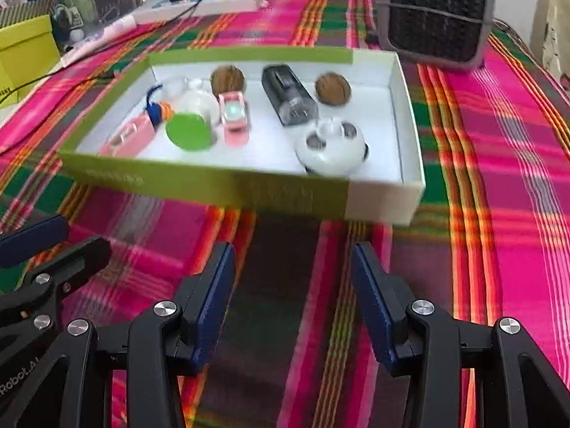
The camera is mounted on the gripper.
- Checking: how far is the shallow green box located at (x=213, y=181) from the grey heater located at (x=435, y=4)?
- 9.8 inches
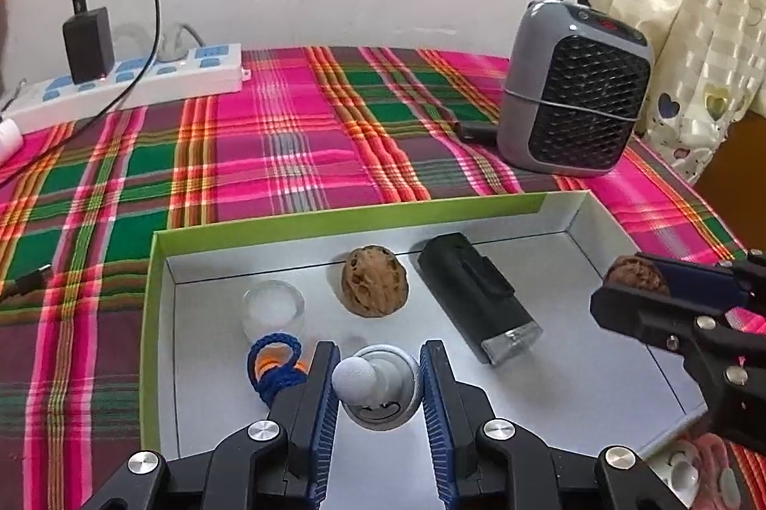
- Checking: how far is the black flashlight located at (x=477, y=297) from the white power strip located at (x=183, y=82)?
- 11.9 inches
